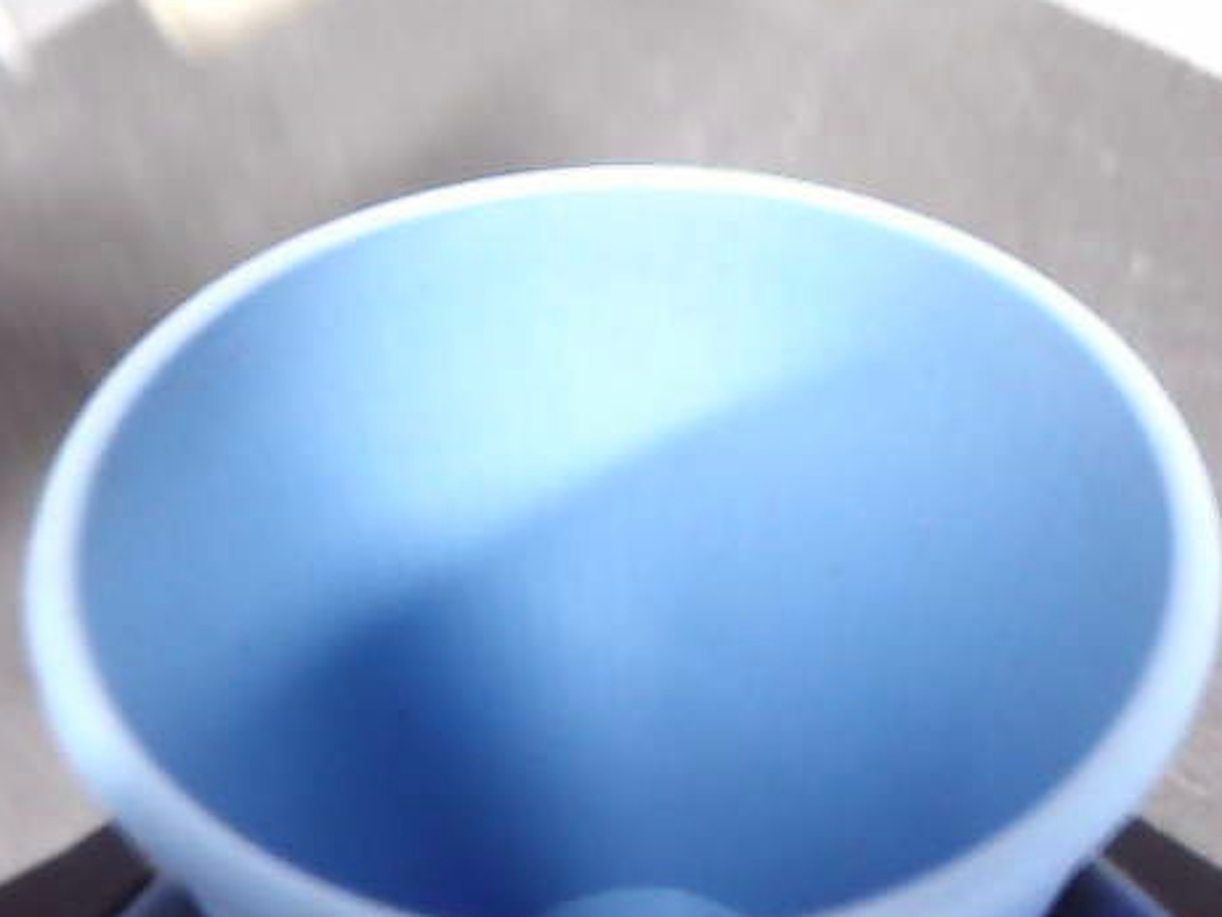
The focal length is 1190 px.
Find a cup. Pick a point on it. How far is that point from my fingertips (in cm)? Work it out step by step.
Where the fingertips would meet: at (631, 745), depth ≈ 13.4 cm
Cup: at (625, 612), depth ≈ 13.6 cm
Forward = object depth - fingertip depth = 13.6 - 13.4 = 0.2 cm
Right of the fingertips ≈ -0.1 cm
Down from the fingertips ≈ -1.5 cm
Distance = sqrt(forward^2 + right^2 + down^2) = sqrt(0.2^2 + (-0.1)^2 + (-1.5)^2) = 1.5 cm
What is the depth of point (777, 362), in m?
0.114
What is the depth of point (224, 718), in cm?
9.9
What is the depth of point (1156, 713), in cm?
6.5
